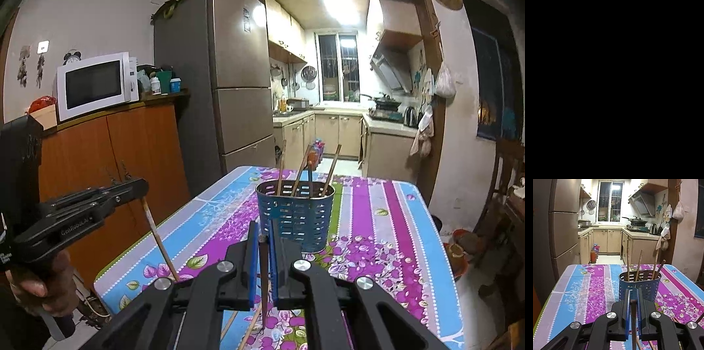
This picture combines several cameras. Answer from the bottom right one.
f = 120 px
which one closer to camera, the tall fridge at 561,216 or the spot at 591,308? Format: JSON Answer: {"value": "spot at 591,308"}
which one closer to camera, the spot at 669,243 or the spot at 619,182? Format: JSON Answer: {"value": "spot at 669,243"}
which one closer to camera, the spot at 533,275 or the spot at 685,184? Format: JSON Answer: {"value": "spot at 533,275"}
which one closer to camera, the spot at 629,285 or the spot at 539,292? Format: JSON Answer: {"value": "spot at 629,285"}
